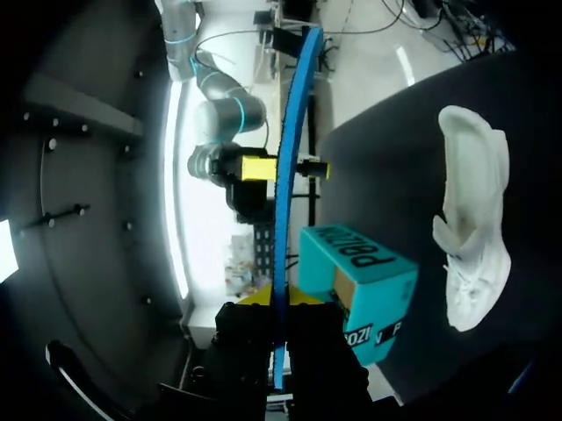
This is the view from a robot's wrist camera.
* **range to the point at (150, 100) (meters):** 2.2
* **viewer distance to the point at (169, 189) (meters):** 2.6
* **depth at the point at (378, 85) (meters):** 1.2
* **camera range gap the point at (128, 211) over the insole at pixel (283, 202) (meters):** 2.3
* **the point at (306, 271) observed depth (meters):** 0.7
